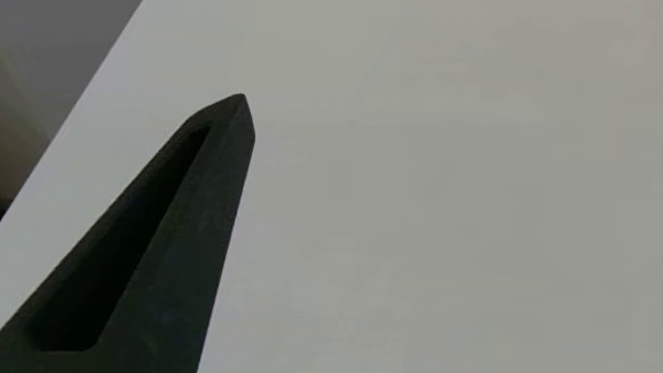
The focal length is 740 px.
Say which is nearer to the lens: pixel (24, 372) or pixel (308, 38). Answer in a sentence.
Pixel (24, 372) is in front.
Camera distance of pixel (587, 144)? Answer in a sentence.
It's about 36.2 centimetres away.
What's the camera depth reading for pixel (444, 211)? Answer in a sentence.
The camera is 34.9 centimetres from pixel (444, 211).
